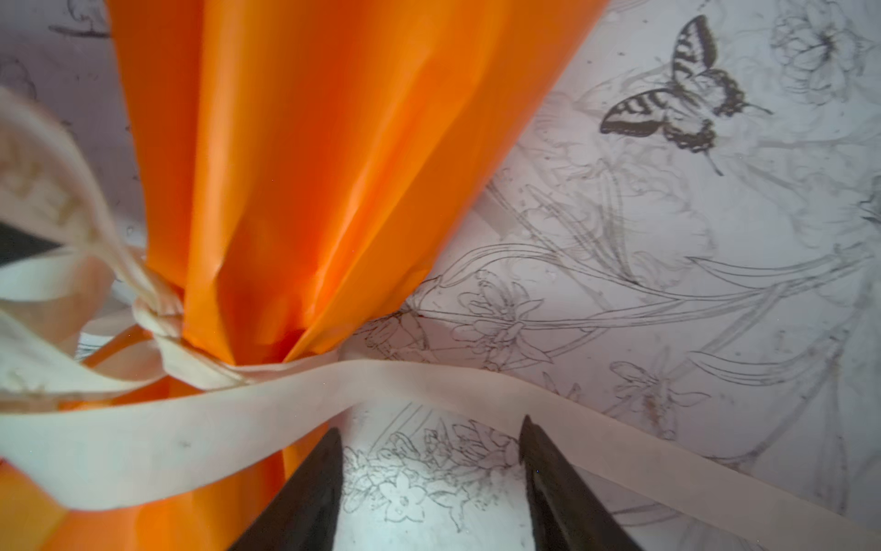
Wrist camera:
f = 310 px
(1) Which side of the fingers is the cream ribbon strip on, and how far over? (Unit: cm)
Solution: 6.1 left
